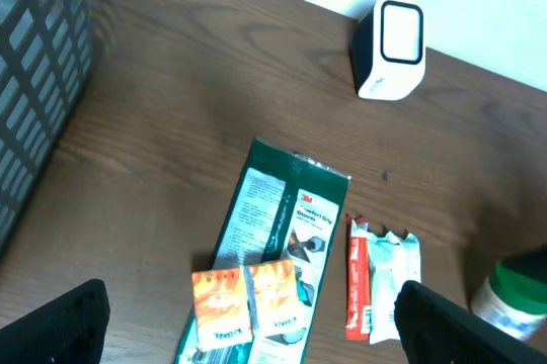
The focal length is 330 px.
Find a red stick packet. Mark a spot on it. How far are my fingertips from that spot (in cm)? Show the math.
Where the fingertips would meet: pixel (246, 298), depth ≈ 9.5 cm
Red stick packet: pixel (359, 314), depth ≈ 39.5 cm
Forward = object depth − fingertip depth = 39.5 − 9.5 = 30.0 cm
Right of the fingertips ≈ 13.2 cm
Down from the fingertips ≈ 12.6 cm
Distance = √(forward² + right² + down²) = √(30.0² + 13.2² + 12.6²) = 35.1 cm
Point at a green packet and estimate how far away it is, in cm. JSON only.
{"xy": [280, 225], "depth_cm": 40.2}
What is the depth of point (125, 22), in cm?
43.6
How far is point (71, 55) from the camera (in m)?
0.309
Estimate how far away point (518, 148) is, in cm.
56.3
